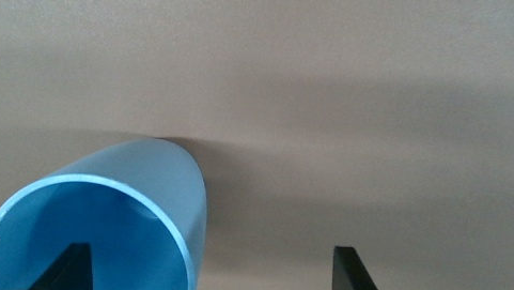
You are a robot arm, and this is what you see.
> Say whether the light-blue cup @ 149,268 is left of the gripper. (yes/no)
yes
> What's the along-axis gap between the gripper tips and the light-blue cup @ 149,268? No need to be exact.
approx. 4 centimetres
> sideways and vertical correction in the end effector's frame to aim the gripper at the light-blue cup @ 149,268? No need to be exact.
left 4 centimetres, then down 3 centimetres
